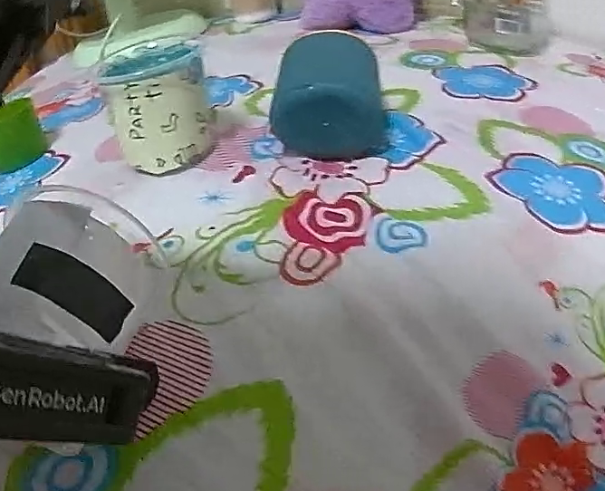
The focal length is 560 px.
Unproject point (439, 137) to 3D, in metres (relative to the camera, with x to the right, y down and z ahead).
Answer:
(0.087, -0.072, 0.348)

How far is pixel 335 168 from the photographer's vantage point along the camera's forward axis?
1.069 ft

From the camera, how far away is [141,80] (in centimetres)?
30.6

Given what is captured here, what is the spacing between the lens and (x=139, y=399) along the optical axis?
0.134 m

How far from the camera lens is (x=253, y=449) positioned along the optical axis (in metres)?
0.178

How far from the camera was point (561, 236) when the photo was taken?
257 millimetres

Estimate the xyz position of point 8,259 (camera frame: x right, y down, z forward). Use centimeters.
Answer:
(-9.7, 0.0, 16.9)

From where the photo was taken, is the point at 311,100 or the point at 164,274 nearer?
the point at 164,274

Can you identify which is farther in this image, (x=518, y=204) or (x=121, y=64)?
(x=121, y=64)

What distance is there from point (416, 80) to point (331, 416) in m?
0.332

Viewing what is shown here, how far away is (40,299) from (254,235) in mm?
132

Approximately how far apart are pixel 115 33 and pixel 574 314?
0.615m

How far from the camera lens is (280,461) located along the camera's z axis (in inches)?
6.82

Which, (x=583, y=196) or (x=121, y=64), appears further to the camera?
(x=121, y=64)

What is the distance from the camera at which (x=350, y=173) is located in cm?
32.0

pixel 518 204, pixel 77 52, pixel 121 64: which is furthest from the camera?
pixel 77 52

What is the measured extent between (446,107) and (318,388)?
265 mm

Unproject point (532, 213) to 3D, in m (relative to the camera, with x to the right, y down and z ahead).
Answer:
(0.118, -0.022, 0.273)

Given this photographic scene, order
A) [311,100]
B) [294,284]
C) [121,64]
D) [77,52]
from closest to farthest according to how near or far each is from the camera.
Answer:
[294,284] → [311,100] → [121,64] → [77,52]

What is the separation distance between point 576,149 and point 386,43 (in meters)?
0.258

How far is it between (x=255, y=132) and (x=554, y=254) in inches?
8.44

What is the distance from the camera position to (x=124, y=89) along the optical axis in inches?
12.18

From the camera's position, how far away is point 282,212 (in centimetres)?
29.1
